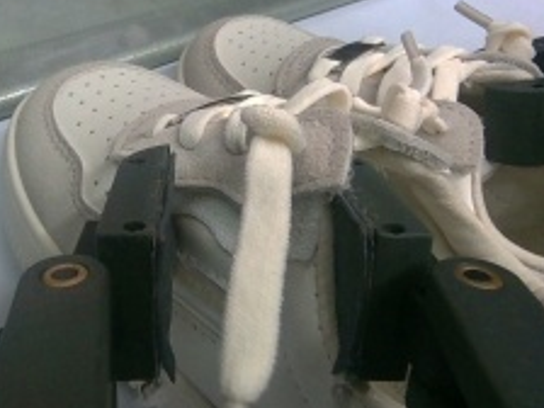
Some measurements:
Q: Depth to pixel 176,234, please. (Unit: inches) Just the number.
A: 4
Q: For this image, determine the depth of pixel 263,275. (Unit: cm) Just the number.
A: 8
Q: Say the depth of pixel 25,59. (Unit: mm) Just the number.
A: 186
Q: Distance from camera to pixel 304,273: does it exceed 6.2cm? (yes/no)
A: yes
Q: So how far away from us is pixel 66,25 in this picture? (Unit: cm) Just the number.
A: 20
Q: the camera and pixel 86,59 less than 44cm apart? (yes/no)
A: yes
